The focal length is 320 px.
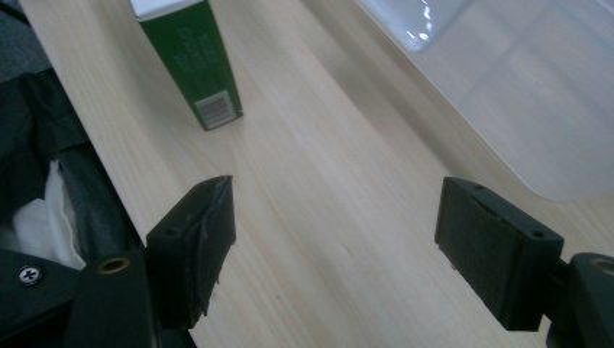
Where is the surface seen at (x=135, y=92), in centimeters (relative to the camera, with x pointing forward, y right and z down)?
(21.1, -11.6, -5.5)

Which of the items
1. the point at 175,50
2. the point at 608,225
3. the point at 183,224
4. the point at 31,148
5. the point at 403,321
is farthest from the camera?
the point at 31,148

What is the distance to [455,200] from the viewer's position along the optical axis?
92 millimetres

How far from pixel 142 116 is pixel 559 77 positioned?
300mm

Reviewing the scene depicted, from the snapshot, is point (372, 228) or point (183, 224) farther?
point (372, 228)

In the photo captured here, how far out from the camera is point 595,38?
248mm

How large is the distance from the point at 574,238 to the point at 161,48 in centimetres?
25.1

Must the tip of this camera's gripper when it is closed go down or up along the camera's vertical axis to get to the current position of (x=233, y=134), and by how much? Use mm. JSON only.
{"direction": "up", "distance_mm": 32}

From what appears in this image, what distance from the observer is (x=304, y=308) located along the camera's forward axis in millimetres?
171

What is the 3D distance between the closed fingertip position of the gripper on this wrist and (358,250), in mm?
83

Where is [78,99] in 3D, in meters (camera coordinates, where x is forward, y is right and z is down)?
(0.208, -0.151, -0.049)

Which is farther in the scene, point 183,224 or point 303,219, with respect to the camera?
point 303,219

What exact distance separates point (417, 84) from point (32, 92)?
1.119ft

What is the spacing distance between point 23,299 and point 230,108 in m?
0.198

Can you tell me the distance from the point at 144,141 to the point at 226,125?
0.053 m

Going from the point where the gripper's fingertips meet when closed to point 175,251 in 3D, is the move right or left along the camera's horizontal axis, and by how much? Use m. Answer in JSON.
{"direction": "left", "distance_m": 0.035}

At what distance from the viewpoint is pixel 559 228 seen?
0.195 metres

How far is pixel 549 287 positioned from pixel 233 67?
0.690 ft

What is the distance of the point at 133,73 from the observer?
0.709ft

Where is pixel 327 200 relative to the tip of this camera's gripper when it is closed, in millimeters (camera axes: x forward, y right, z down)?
(80, 4, 10)

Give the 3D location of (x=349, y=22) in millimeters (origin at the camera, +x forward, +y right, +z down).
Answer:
(240, 33, -115)

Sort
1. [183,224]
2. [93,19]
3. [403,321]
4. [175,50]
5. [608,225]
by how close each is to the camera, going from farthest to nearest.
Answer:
[93,19] → [608,225] → [403,321] → [175,50] → [183,224]

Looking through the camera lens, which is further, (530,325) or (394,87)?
(394,87)

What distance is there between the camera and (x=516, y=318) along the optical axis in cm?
7.0

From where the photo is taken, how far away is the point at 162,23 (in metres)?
0.117

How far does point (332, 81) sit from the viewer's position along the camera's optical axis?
0.726ft

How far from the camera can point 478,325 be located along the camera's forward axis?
0.174 metres
